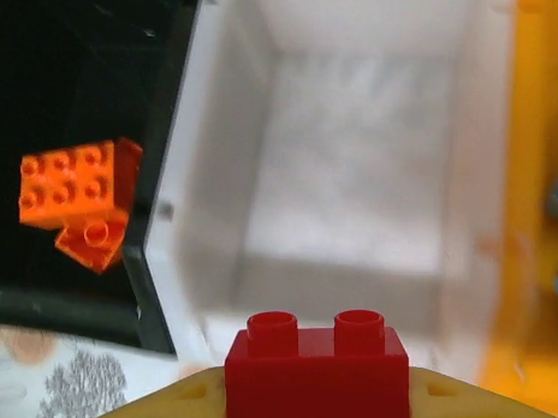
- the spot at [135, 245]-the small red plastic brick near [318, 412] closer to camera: small red plastic brick near [318, 412]
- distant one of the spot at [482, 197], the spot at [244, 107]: spot at [244, 107]
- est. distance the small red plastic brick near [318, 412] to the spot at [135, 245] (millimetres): 118
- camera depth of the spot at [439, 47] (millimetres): 239
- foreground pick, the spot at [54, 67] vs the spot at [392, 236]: spot at [392, 236]
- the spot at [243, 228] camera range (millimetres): 245
